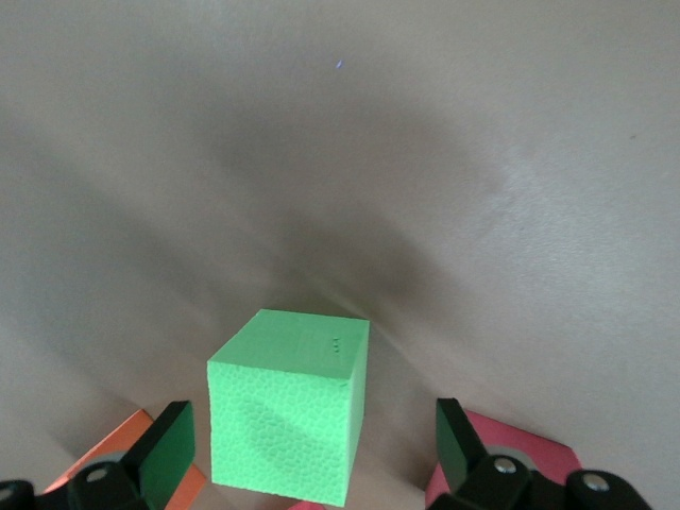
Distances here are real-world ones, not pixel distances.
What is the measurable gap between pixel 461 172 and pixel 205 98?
0.427ft

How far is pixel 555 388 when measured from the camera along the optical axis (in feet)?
0.674

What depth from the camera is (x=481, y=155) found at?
0.187m

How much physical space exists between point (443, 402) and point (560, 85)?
141mm

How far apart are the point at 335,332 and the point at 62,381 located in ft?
0.630

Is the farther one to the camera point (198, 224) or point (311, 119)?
point (198, 224)

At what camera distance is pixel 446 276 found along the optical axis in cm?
20.2

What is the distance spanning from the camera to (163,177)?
21.7 centimetres

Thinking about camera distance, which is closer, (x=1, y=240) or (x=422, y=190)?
(x=422, y=190)

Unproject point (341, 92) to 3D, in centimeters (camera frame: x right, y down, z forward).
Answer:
(-0.1, -7.6, 19.1)

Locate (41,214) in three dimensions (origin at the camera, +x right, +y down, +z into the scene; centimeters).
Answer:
(-17.4, -2.5, 23.5)

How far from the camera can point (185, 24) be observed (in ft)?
0.647

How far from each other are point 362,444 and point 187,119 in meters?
0.199

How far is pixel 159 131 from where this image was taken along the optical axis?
0.693 ft

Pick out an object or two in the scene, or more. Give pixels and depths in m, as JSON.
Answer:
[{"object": "green block", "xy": [288, 417], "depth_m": 0.161}]

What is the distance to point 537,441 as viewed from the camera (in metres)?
0.208

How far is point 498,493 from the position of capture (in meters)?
0.093

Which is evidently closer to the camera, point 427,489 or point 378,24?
point 378,24
